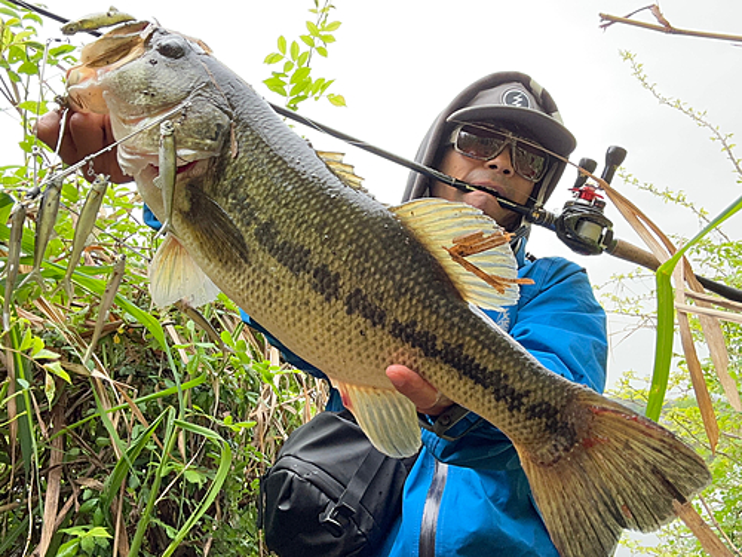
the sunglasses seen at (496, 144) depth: 107.9 centimetres.
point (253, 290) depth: 66.6 centimetres.
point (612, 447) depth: 65.9 centimetres.
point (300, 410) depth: 118.7 centimetres.
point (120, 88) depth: 66.0 centimetres.
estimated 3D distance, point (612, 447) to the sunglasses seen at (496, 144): 53.1 centimetres.
